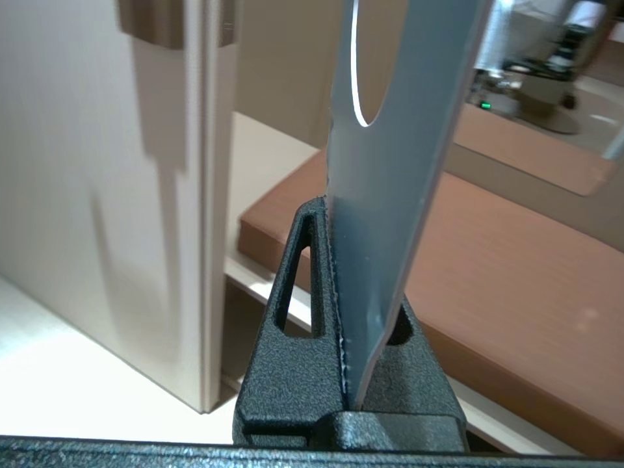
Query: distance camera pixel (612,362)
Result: 66.6 cm
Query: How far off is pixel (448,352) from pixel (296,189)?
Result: 40.7 cm
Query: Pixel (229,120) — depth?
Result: 51.2 cm
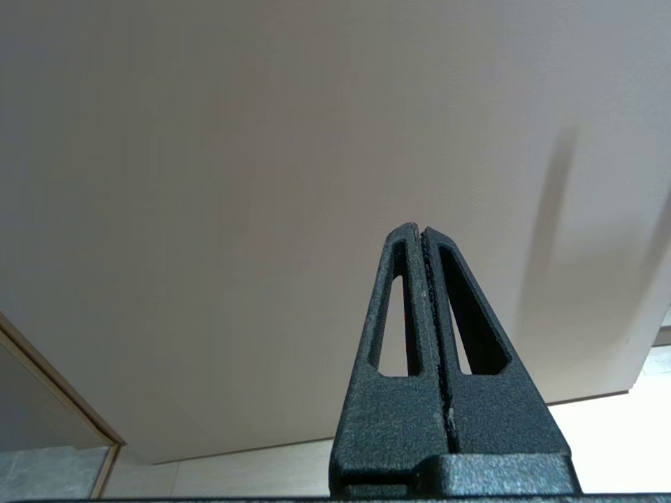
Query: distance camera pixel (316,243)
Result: 56.2 cm
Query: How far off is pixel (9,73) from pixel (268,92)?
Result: 22.0 cm
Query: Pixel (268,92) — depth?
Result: 44.5 cm
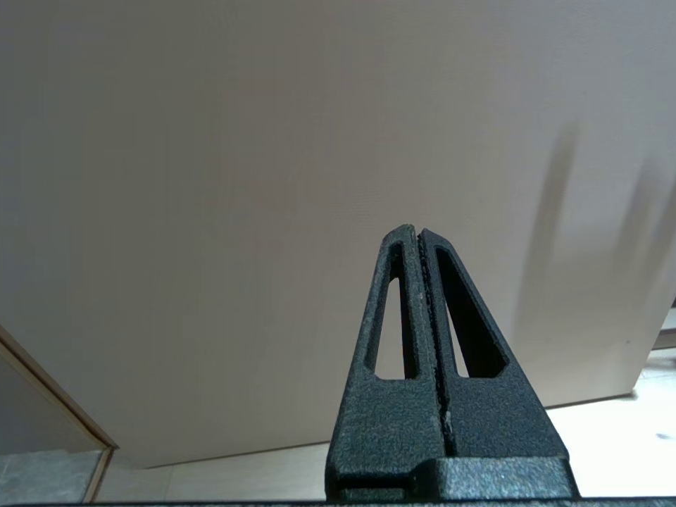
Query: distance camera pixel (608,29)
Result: 41.1 cm
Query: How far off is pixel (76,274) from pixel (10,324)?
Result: 13.5 cm
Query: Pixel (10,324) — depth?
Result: 61.8 cm
